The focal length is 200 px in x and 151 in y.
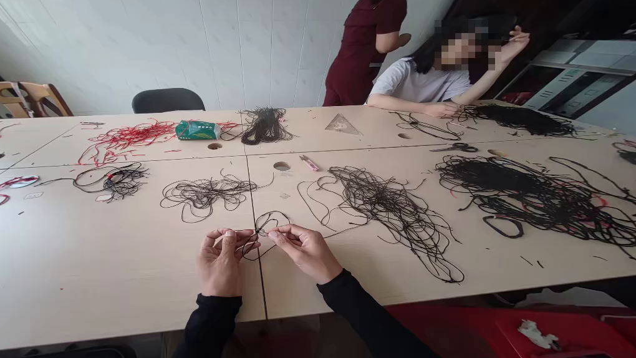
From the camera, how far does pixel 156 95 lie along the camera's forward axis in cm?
101.3

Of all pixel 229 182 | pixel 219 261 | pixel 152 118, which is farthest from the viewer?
pixel 152 118

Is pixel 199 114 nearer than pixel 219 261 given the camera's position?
No

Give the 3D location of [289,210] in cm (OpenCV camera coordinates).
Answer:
(-6.5, 9.4, 44.2)

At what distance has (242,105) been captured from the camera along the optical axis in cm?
182.6

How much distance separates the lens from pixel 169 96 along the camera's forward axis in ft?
3.453

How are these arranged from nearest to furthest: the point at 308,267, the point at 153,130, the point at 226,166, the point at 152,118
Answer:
the point at 308,267 < the point at 226,166 < the point at 153,130 < the point at 152,118

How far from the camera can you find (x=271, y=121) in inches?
32.39

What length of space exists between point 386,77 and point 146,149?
118.3cm

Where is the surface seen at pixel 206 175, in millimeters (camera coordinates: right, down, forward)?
(-302, -11, 481)

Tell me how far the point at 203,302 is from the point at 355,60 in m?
1.618

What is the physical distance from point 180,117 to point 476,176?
1.099 meters

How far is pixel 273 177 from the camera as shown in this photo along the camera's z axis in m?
0.523

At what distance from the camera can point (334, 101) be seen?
66.53 inches

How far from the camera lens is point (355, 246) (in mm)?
403

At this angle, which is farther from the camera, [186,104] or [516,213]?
[186,104]

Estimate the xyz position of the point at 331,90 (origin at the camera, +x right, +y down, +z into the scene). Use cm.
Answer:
(9.3, -92.3, 161.2)

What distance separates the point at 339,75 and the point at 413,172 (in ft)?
3.967

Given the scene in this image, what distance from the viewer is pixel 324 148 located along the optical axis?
0.689 metres

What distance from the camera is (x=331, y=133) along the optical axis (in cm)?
79.2

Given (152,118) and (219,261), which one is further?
(152,118)

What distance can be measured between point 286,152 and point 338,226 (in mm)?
351

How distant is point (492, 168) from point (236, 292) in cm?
78.5
